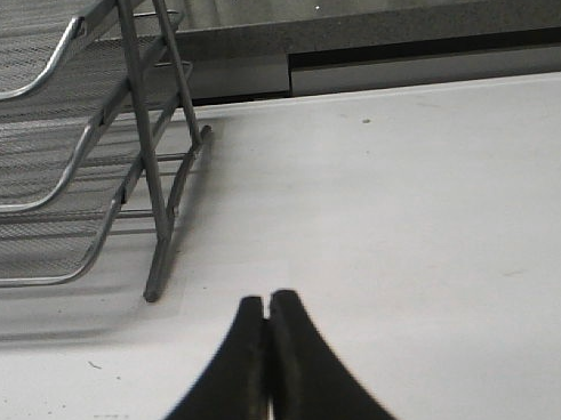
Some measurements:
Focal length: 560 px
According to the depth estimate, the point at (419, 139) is 56.0 cm from the camera.
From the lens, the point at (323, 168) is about 53.2 cm away.
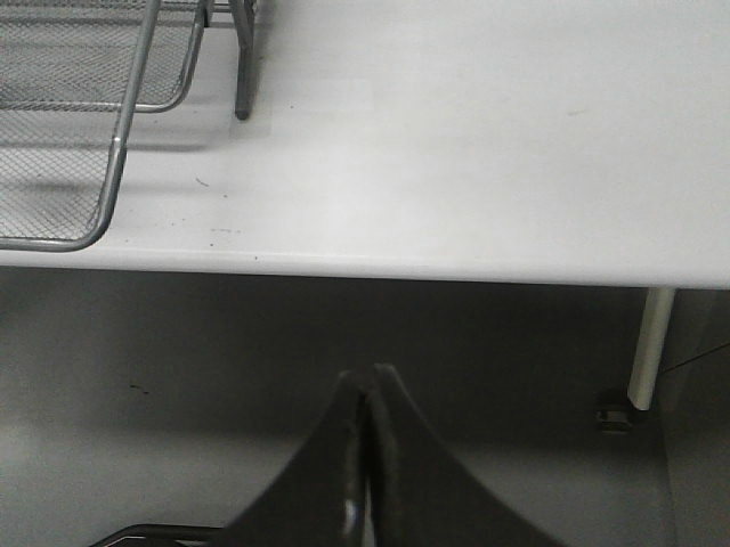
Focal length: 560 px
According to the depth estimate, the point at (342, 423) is 8.9 cm from the camera.
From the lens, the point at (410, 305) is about 108.8 cm away.
